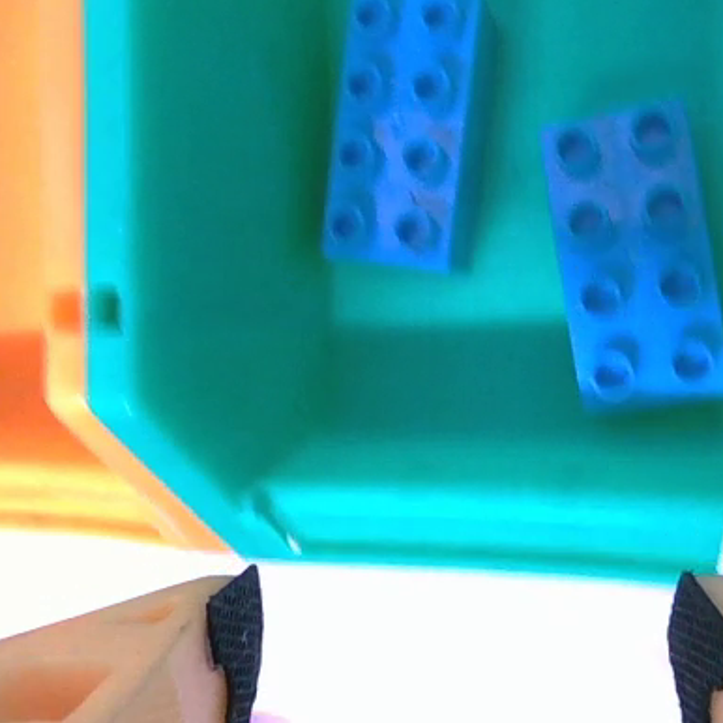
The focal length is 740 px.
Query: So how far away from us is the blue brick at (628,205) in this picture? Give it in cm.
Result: 15.4
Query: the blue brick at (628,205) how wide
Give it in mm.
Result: 31
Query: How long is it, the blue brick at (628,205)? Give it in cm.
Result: 6.1
